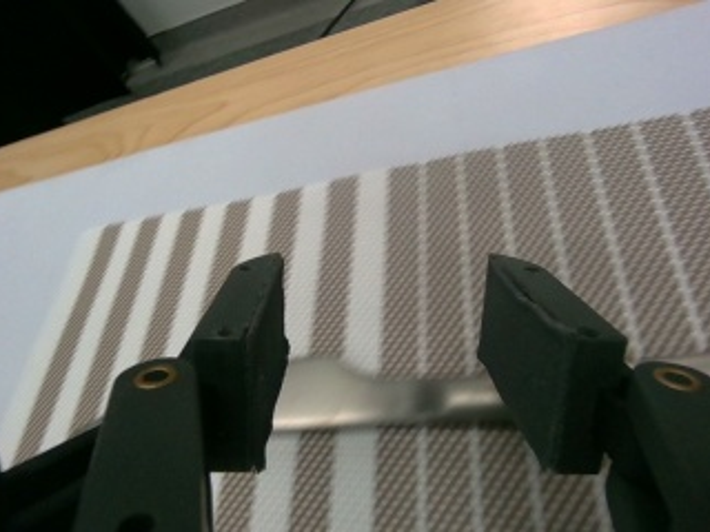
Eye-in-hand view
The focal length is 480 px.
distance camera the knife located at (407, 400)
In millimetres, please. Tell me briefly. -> Measured from the camera, the knife located at (407, 400) is 126 millimetres away.
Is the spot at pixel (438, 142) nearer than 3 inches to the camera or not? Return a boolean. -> false
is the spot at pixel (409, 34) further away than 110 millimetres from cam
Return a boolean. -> true
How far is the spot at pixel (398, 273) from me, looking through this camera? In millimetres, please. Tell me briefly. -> The depth of the spot at pixel (398, 273) is 150 millimetres.
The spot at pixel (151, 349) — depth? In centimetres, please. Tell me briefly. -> The distance from the camera to the spot at pixel (151, 349) is 17.1 centimetres.
